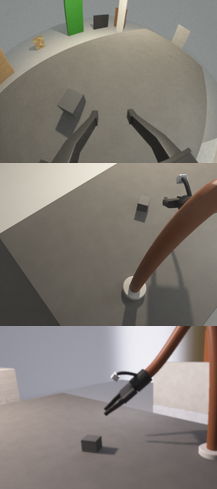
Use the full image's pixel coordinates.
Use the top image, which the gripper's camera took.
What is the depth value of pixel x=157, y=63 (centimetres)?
42.5 centimetres

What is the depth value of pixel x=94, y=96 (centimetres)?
27.6 centimetres

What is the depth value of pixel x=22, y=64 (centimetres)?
126.3 centimetres

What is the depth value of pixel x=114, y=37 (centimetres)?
57.2 centimetres

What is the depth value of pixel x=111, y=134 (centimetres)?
20.5 centimetres

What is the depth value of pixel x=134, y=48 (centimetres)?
50.0 centimetres

